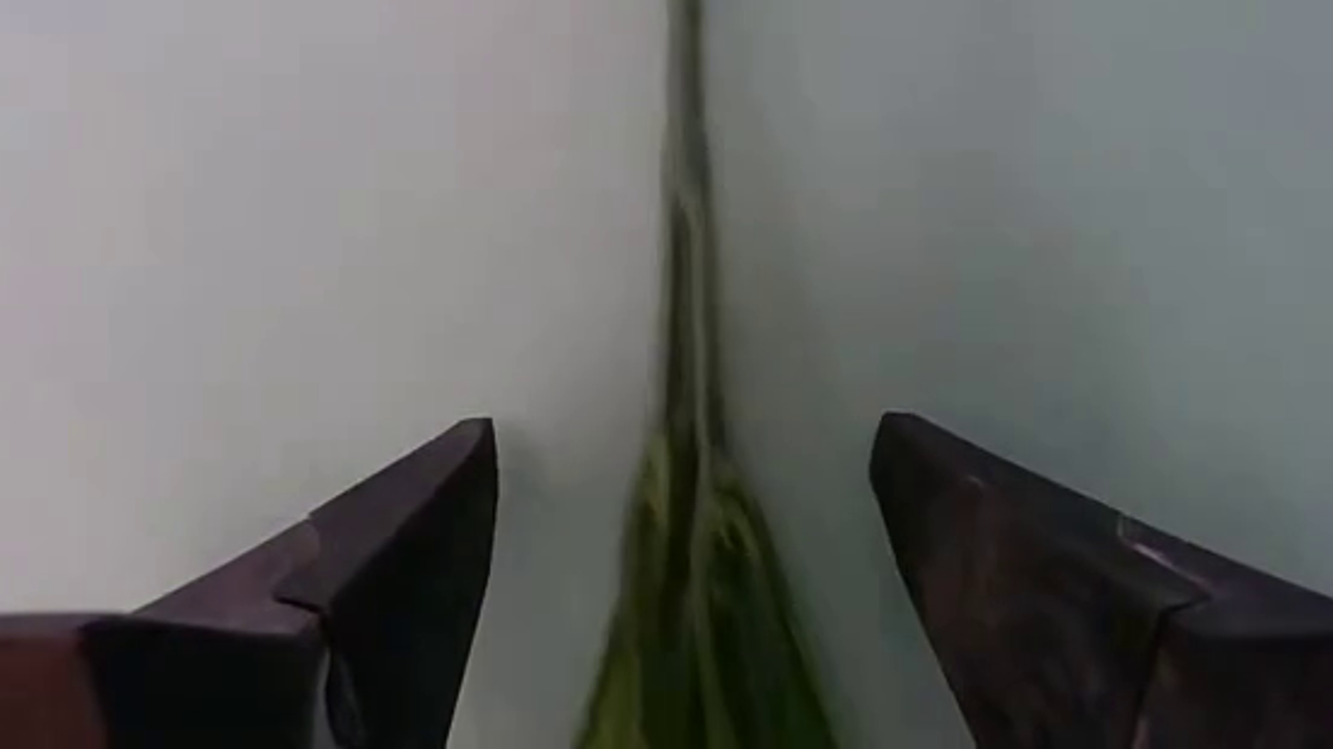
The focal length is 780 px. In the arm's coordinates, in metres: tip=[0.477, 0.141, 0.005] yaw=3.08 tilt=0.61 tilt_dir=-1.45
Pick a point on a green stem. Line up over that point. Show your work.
Green stem: at (682, 366)
Where the gripper would land: (688, 458)
Gap right in the picture ≈ -0.001 m
Gap up in the picture ≈ 0.013 m
Picture right, in the arm's axes = (cos(yaw), sin(yaw)) = (cos(3.08), sin(3.08)) = (-0.998, 0.062)
Picture up, in the arm's axes = (-sin(yaw), cos(yaw)) = (-0.062, -0.998)
Move = gap right × picture right + gap up × picture up = -0.001 × (-0.998, 0.062) + 0.013 × (-0.062, -0.998) = (0.000, -0.013) m
New position = tip + move = (0.477, 0.141) + (0.000, -0.013) = (0.477, 0.128) m
Length of the move = √(0.000² + (-0.013)²) = 0.013 m
Lined up before the move (within 0.02 m)? 0.013 < 0.02, so yes
